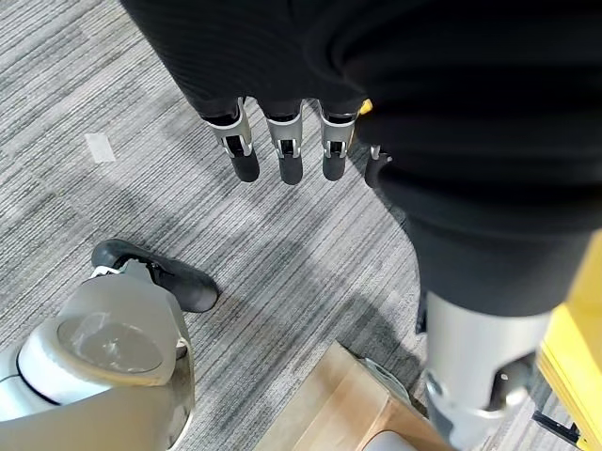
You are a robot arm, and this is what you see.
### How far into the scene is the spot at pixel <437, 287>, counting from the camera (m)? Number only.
0.071

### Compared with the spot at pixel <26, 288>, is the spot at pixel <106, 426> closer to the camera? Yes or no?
Yes.

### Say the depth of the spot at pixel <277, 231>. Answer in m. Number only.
0.567

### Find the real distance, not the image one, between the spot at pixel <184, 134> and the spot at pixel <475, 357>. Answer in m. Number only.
0.555

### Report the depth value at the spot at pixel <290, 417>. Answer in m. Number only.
0.539

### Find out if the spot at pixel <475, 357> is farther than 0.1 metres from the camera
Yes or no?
No.

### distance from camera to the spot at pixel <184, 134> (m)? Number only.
0.514

